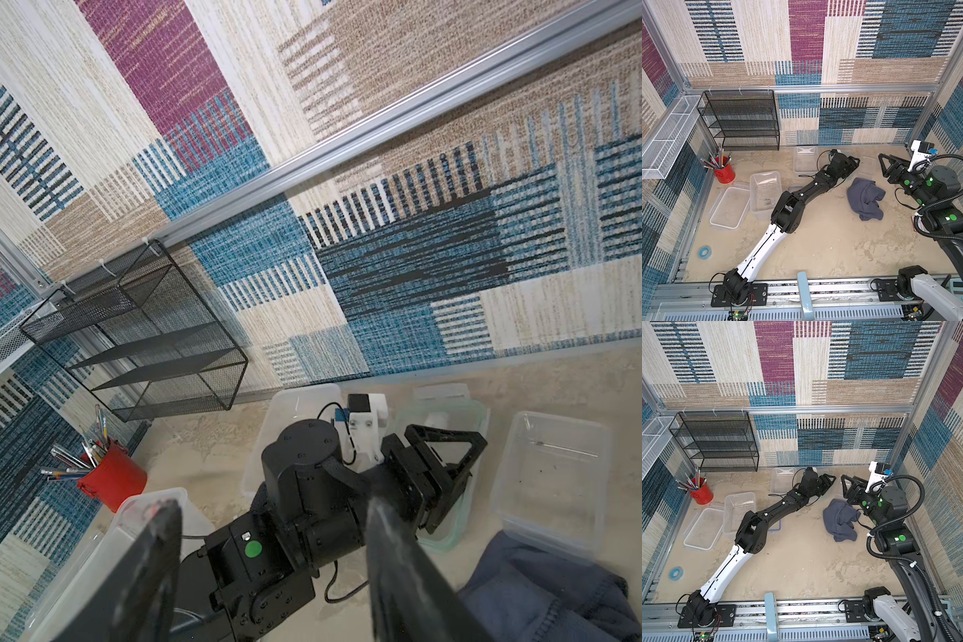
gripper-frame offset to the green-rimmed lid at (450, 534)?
About 20.5 centimetres right, 31.4 centimetres down and 21.3 centimetres forward.

